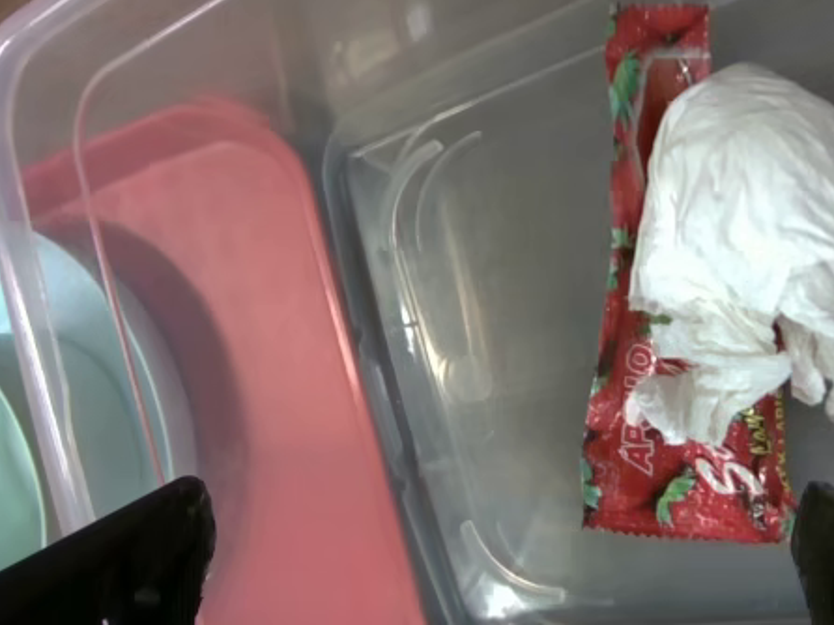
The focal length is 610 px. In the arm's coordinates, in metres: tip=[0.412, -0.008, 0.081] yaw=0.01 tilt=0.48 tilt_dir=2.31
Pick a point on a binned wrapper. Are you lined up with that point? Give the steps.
Binned wrapper: pixel (696, 485)
Going straight down, the gripper lands at: (590, 398)
Gap right in the image ≈ 0.028 m
Gap up in the image ≈ -0.021 m
Image right, in the arm's axes = (cos(yaw), sin(yaw)) = (cos(0.01), sin(0.01)) = (1.000, 0.010)
Image up, in the arm's axes = (-sin(yaw), cos(yaw)) = (-0.010, 1.000)
Move = gap right × image right + gap up × image up = 0.028 × (1.000, 0.010) + (-0.021) × (-0.010, 1.000) = (0.028, -0.021) m
New position = tip + move = (0.412, -0.008) + (0.028, -0.021) = (0.440, -0.029) m
Distance to move = √(0.028² + (-0.021)²) = 0.035 m
Lined up (within 0.02 m)? 0.035 ≥ 0.02, so no
